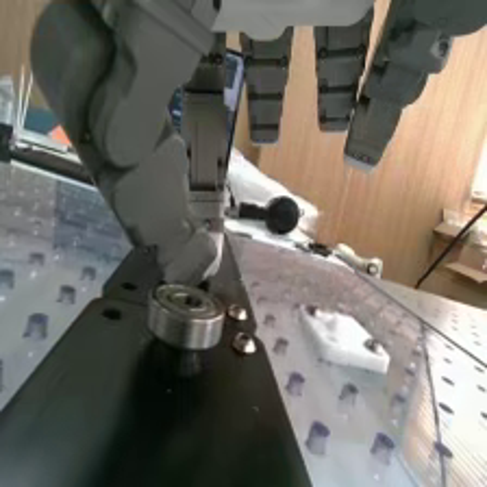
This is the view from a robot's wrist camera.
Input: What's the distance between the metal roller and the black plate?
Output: Roughly 23 millimeters.
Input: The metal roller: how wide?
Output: 22 millimeters or so.
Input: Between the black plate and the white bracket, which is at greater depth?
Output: Farther: the white bracket
